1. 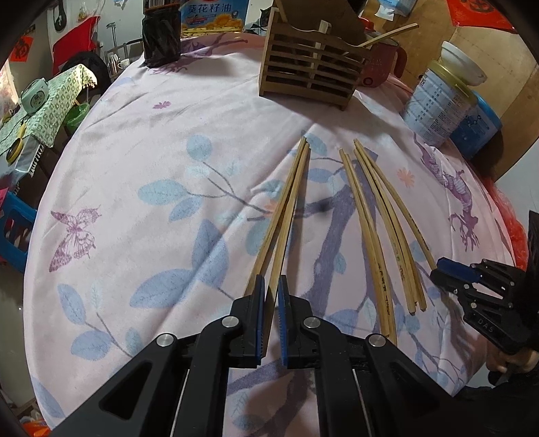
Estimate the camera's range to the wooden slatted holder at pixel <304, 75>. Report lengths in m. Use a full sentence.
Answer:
The distance between the camera and the wooden slatted holder at pixel <304, 75> comes out to 0.244 metres.
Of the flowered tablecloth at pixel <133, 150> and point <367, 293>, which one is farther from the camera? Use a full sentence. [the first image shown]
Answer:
Given point <367, 293> and the flowered tablecloth at pixel <133, 150>, the farther one from the lens is the flowered tablecloth at pixel <133, 150>.
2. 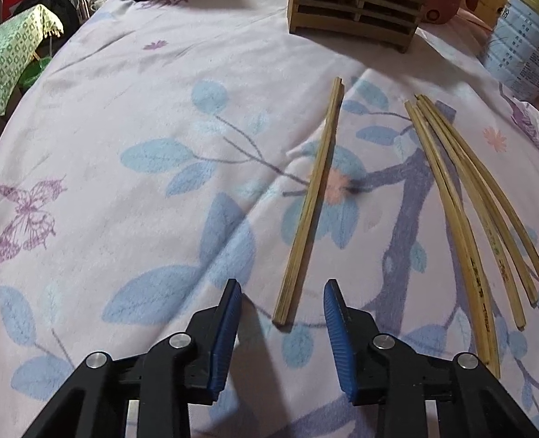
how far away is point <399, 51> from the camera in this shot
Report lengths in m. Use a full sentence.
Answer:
Point <399, 51> lies at roughly 0.264 metres from the camera.
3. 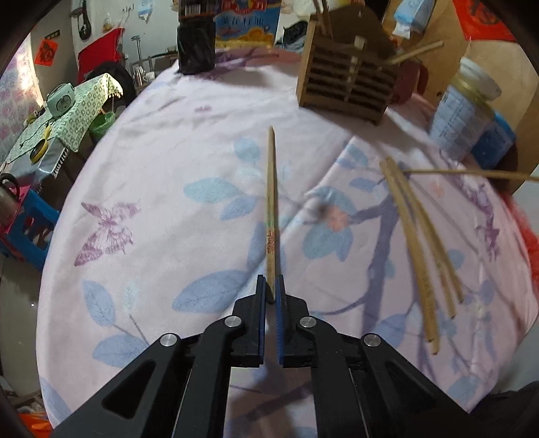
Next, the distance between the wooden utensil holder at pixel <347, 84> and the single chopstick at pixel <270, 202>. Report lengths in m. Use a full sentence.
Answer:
A straight line from the wooden utensil holder at pixel <347, 84> to the single chopstick at pixel <270, 202> would be 0.222 metres long.
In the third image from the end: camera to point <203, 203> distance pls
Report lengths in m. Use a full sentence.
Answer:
From where the picture was taken, point <203, 203> is about 0.170 metres away.
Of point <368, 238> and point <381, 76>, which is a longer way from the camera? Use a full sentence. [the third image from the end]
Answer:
In terms of distance to the camera, between point <368, 238> and point <381, 76> the larger belongs to point <381, 76>.
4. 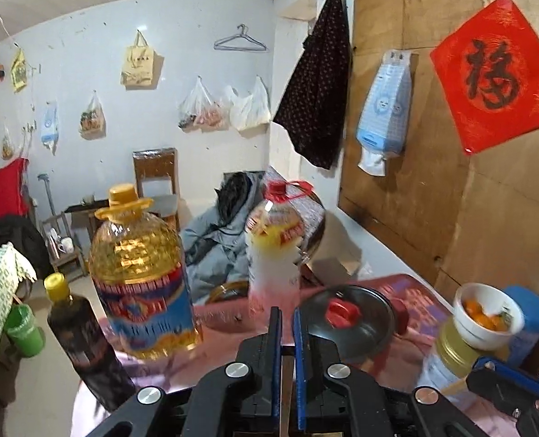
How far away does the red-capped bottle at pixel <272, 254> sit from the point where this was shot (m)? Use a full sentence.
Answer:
The scene depth at the red-capped bottle at pixel <272, 254> is 0.448 metres.
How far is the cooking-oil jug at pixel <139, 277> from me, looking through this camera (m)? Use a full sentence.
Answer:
In this image, the depth of the cooking-oil jug at pixel <139, 277> is roughly 0.379 metres.
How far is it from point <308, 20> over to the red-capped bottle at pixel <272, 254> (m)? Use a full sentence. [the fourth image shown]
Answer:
The vector from point <308, 20> to the red-capped bottle at pixel <272, 254> has a length of 2.076 metres.
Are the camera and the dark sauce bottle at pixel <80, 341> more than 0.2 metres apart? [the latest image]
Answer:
yes
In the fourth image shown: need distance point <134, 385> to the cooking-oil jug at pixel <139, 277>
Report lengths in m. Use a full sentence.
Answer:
A string stretched from point <134, 385> to the cooking-oil jug at pixel <139, 277> would measure 0.226 metres.
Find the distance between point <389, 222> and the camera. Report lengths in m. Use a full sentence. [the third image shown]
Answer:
The camera sees point <389, 222> at a depth of 0.178 metres.
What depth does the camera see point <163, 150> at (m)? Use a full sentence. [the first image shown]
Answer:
The distance from the camera to point <163, 150> is 0.190 metres.
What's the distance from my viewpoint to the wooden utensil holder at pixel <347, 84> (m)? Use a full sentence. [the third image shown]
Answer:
Relative to the camera, the wooden utensil holder at pixel <347, 84> sits at a depth of 0.229 metres.
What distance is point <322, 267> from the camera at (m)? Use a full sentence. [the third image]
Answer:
Point <322, 267> is at a depth of 0.146 metres.
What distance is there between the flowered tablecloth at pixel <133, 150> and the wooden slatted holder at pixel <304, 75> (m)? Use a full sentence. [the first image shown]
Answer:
The flowered tablecloth at pixel <133, 150> and the wooden slatted holder at pixel <304, 75> are 0.240 metres apart.
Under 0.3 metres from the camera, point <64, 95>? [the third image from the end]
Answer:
yes
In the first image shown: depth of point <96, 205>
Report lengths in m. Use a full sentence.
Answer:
Looking through the camera, point <96, 205> is about 0.147 metres away.
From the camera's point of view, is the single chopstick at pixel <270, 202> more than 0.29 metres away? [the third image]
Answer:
no
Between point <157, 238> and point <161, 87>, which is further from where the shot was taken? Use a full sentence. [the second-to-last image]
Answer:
Between point <157, 238> and point <161, 87>, the one that lies farther from the camera is point <161, 87>.
